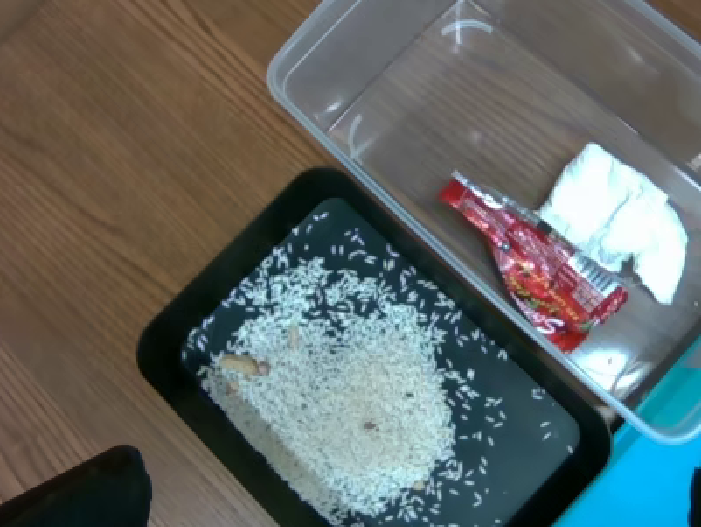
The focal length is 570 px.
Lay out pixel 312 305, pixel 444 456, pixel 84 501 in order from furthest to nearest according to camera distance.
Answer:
pixel 312 305
pixel 444 456
pixel 84 501

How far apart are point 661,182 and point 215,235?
1.082 ft

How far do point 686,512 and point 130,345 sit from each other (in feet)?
1.34

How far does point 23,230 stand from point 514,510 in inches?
16.64

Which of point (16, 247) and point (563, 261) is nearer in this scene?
point (563, 261)

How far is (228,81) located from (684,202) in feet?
1.17

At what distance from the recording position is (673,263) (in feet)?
1.14

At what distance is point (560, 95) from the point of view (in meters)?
0.41

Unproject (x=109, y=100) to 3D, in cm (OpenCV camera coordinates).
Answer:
(-18.9, -12.9, 48.2)

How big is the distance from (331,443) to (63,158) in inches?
12.10

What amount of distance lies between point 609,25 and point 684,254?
0.15 meters

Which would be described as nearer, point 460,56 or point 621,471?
point 621,471

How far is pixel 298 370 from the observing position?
1.342 feet

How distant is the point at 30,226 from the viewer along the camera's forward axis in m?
0.47

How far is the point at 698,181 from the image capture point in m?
0.38

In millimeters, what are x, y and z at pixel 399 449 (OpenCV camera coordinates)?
(34, 127, 386)

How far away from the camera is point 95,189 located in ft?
1.54

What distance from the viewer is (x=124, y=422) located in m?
0.43

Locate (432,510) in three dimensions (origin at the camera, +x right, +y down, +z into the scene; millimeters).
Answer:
(56, 167, 375)

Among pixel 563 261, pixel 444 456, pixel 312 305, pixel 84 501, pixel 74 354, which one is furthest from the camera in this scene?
pixel 74 354

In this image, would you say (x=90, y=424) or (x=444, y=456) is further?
(x=90, y=424)

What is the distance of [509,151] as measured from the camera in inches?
16.17

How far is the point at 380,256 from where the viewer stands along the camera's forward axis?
1.353ft
